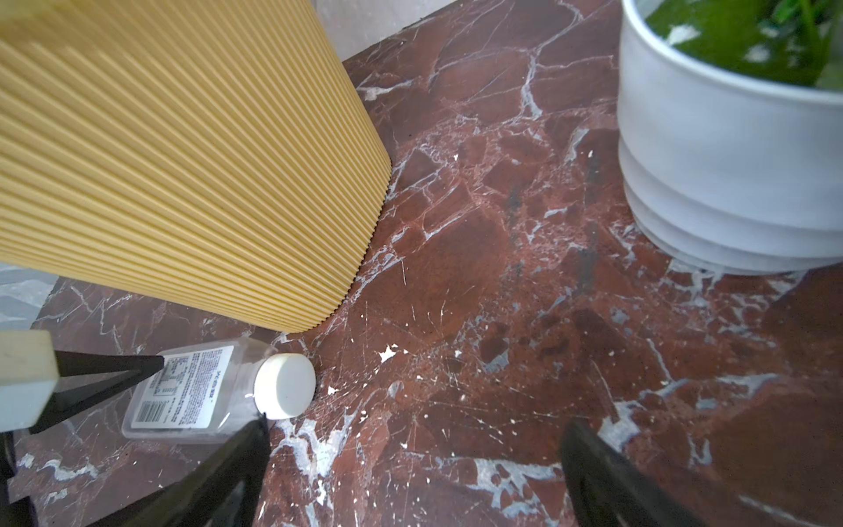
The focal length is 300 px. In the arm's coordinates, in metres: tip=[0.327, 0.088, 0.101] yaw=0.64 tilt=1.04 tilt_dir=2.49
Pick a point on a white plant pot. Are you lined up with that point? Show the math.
White plant pot: pixel (730, 159)
Going straight down, the gripper lands at: (476, 438)
Error right in the picture: about 0.106 m
Error up in the picture: about 0.066 m
Picture right, in the arm's axes = (cos(yaw), sin(yaw)) = (cos(0.64), sin(0.64)) = (0.802, 0.597)
Picture up, in the arm's axes = (-sin(yaw), cos(yaw)) = (-0.597, 0.802)
Move = error right * picture right + error up * picture up = 0.106 * (0.802, 0.597) + 0.066 * (-0.597, 0.802) = (0.046, 0.116) m
New position = tip + move = (0.327, 0.088) + (0.046, 0.116) = (0.373, 0.204) m
Length of the move = sqrt(0.046^2 + 0.116^2) = 0.125 m
Lined up (within 0.02 m)? 0.125 >= 0.02, so no
